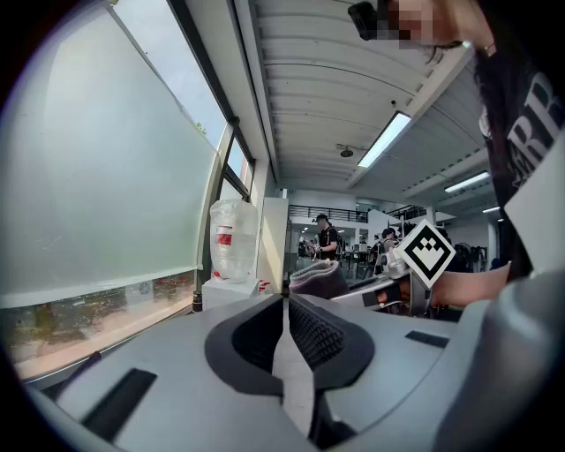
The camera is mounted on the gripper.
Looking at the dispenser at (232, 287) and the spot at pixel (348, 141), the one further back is the spot at pixel (348, 141).
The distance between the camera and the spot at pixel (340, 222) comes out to 3.53 meters.
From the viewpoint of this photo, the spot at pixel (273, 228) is 2.13 meters away.
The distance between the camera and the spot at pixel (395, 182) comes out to 2.73 meters.
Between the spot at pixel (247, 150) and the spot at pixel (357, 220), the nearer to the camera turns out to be the spot at pixel (247, 150).
